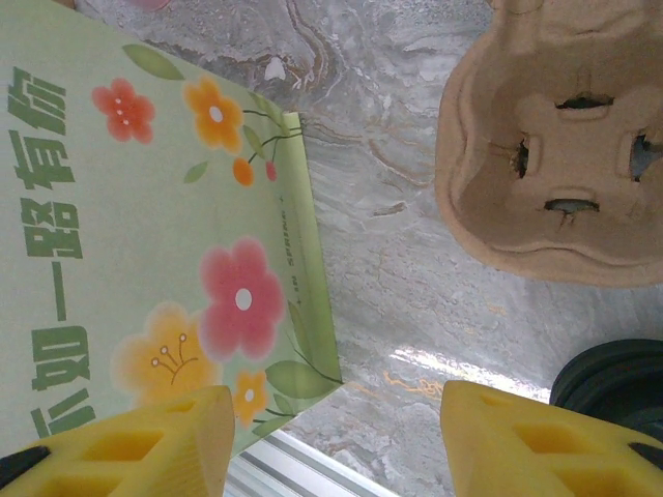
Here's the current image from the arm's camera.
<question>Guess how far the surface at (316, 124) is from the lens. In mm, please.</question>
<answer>Approx. 299 millimetres</answer>
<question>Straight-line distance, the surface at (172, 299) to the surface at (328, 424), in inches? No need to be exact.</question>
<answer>Approx. 7 inches</answer>
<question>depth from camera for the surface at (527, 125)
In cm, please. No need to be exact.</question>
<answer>Approx. 19 centimetres</answer>
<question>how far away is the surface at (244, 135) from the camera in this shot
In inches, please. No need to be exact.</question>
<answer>Approx. 10 inches</answer>
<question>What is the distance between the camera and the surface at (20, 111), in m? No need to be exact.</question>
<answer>Approx. 0.15 metres</answer>
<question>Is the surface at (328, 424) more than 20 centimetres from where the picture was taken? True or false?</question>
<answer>True</answer>
